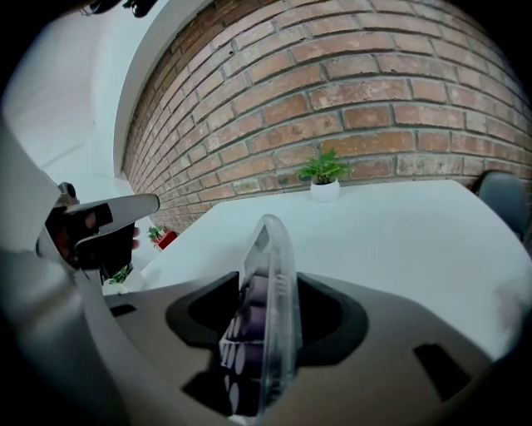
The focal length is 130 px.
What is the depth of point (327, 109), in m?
0.21
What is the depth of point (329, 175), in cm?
22.6
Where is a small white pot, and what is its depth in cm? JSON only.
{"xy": [325, 190], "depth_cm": 23.1}
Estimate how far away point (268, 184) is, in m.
0.37
